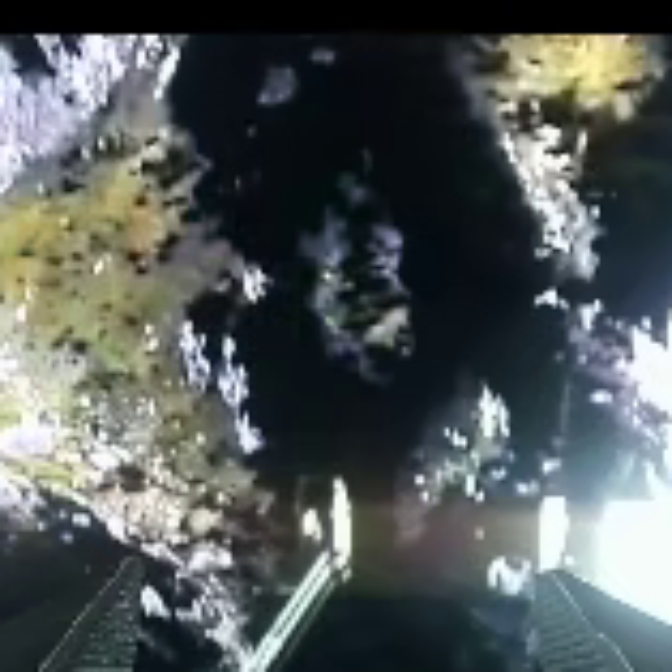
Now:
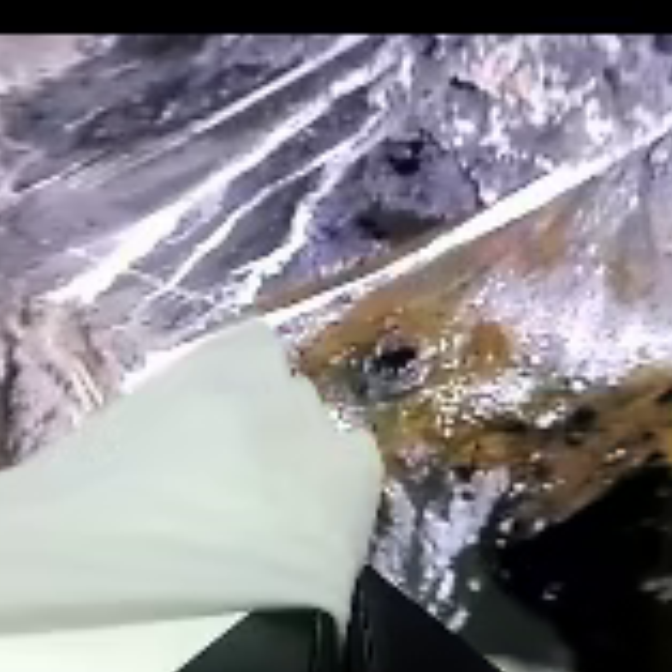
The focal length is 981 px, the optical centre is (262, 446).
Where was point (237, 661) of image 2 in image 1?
on the gripper
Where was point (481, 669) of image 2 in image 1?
on the gripper
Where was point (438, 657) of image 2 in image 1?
on the gripper
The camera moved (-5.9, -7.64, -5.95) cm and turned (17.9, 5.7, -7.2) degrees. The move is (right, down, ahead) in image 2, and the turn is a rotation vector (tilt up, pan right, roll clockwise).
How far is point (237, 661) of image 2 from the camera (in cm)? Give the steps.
In image 1: it moves with the camera, so can't triangulate
Depth ≈ 12.3 cm
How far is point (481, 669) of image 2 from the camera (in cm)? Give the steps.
In image 1: it moves with the camera, so can't triangulate
Depth ≈ 12.0 cm
